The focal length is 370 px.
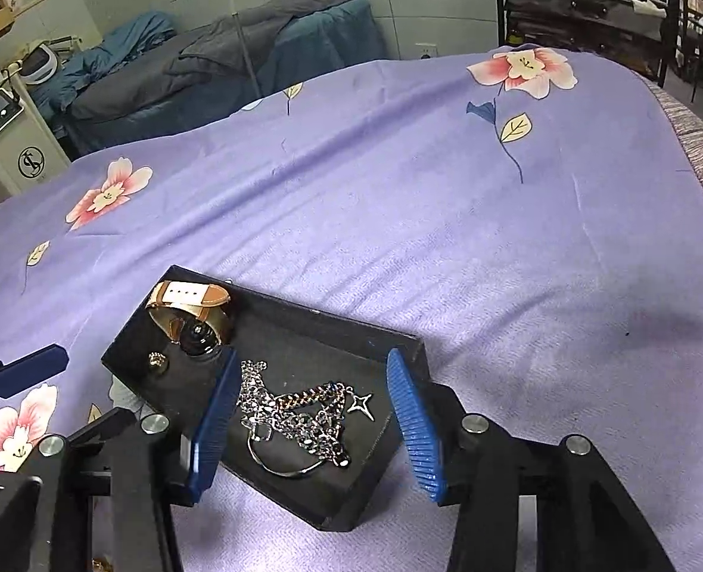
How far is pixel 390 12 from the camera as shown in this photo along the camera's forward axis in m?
1.070

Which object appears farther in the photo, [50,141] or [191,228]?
[50,141]

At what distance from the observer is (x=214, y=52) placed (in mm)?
731

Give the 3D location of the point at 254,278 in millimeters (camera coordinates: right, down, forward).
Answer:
(-74, -5, 276)

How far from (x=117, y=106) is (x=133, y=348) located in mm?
1298

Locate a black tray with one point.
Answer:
(313, 344)

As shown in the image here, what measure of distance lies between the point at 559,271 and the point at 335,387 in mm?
150

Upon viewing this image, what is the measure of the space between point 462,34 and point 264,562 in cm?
141.6

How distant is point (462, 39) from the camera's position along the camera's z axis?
1.045 meters

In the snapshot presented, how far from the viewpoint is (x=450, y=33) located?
104.2 centimetres

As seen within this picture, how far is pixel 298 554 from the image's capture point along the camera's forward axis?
147 mm

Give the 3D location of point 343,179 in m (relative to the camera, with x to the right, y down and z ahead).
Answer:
(-0.006, -0.093, 0.313)

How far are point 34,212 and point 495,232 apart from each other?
745mm

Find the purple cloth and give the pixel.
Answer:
[433, 207]

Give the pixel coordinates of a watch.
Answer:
(195, 314)

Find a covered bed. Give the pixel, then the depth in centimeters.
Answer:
(224, 46), 72.4 centimeters

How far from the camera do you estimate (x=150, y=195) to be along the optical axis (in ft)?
1.218

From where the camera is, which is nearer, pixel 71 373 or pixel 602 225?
pixel 602 225

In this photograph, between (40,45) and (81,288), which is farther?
(40,45)

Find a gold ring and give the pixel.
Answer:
[157,358]

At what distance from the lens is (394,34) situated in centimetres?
114.1

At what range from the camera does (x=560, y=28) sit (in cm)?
46.9
